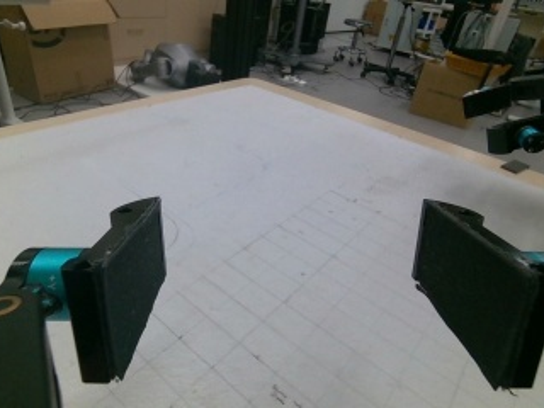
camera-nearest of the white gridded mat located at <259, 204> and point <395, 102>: the white gridded mat located at <259, 204>
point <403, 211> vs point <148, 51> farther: point <148, 51>
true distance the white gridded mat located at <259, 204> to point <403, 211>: 12.5 cm
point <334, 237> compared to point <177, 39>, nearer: point <334, 237>
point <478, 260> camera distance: 7.9 cm
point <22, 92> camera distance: 200.0 cm
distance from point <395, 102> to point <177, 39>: 180.4 cm
